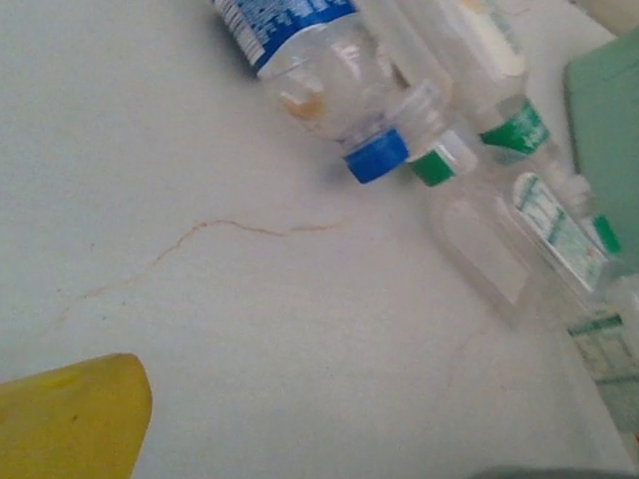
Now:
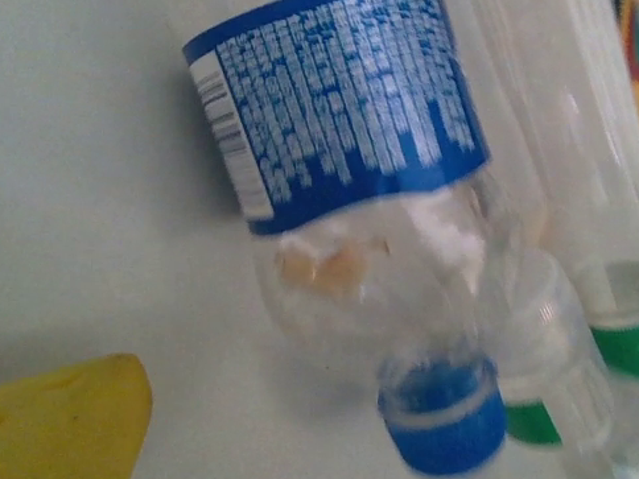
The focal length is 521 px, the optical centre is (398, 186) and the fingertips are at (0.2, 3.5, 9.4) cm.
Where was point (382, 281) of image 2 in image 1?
[317, 70]
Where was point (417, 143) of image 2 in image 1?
[315, 3]
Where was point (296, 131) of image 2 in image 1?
[264, 9]
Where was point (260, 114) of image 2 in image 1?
[249, 6]
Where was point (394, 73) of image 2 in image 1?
out of view
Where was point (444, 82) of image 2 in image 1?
out of view
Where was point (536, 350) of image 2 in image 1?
[423, 121]
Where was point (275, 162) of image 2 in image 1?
[259, 26]
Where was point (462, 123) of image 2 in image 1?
out of view
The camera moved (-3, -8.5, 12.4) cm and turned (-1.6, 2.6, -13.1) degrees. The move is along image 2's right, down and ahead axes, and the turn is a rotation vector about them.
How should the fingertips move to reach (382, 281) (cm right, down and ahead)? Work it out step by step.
In image 1: (317, 70)
Lens distortion: small
Without the rotation = (317, 70) rotated by (1.6, -2.6, 13.1) degrees = (323, 36)
Parallax in y = 36 - 281 = -245 px
Pixels from centre = 36 - 186 = -150 px
Depth = (focal length * move down - pixels from centre * move ahead) / parallax = (521 * (-8.5) - (-150) * 12.4) / (-245) = (-4428.5 - (-1860)) / (-245) = -2568.5 / (-245) = 10.5 cm
Right of the camera = (x - centre x) * depth / focal length = (382 - 398) * 10.5 / 521 = -0.3 cm
Down from the camera = (y - centre y) * depth / focal length = (281 - 186) * 10.5 / 521 = 1.9 cm
From the fingertips = (right, down, depth) - fingertips = (-0.3, 1.9, 10.5) - (0.2, 3.5, 9.4) = (-0.5, -1.6, 1.1) cm
Between the fingers? no
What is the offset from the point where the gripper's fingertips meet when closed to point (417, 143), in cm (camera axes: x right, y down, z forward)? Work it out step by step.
In image 1: (315, 3)
Lens distortion: small
Without the rotation = (315, 3) rotated by (1.6, -2.6, 13.1) degrees = (336, -32)
Parallax in y = -32 - 143 = -175 px
Pixels from centre = -32 - 186 = -218 px
Depth = (focal length * move down - pixels from centre * move ahead) / parallax = (521 * (-8.5) - (-218) * 12.4) / (-175) = (-4428.5 - (-2703.2)) / (-175) = -1725.3 / (-175) = 9.9 cm
Right of the camera = (x - centre x) * depth / focal length = (417 - 398) * 9.9 / 521 = 0.4 cm
Down from the camera = (y - centre y) * depth / focal length = (143 - 186) * 9.9 / 521 = -0.8 cm
From the fingertips = (right, down, depth) - fingertips = (0.4, -0.8, 9.9) - (0.2, 3.5, 9.4) = (0.2, -4.3, 0.5) cm
Between the fingers? no
